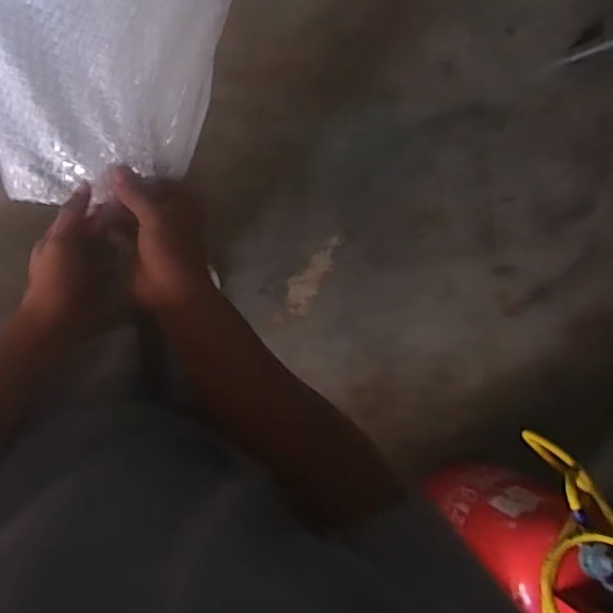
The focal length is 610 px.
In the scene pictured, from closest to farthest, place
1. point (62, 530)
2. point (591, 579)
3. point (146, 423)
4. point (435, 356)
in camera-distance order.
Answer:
point (62, 530)
point (146, 423)
point (591, 579)
point (435, 356)

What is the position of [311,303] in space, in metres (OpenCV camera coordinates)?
(0.005, -0.014, 1.583)

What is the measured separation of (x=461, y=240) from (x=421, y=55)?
20.34 inches

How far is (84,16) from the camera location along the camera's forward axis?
0.477m

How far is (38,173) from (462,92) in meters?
1.440

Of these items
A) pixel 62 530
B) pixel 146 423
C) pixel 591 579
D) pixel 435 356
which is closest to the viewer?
pixel 62 530

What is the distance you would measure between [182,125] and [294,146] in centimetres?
103.0

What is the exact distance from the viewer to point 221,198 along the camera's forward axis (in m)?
1.468

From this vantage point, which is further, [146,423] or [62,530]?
[146,423]

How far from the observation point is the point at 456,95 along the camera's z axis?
1.709m

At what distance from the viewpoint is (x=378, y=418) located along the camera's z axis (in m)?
1.652

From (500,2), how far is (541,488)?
121.8cm

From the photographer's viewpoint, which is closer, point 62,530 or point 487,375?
point 62,530

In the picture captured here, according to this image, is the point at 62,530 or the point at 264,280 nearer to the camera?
the point at 62,530

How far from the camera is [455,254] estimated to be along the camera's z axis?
172.3 cm

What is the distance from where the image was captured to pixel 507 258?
1.761 meters

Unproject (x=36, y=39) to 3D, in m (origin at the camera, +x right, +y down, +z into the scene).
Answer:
(-0.231, -0.230, 0.478)

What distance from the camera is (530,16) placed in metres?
1.695

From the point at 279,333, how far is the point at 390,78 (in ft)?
2.529

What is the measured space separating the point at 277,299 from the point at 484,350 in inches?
22.89

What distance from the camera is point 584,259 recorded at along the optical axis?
191.3 centimetres

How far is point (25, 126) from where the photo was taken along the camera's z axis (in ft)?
1.639

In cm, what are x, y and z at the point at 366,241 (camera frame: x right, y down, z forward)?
(14.1, -17.0, 157.7)
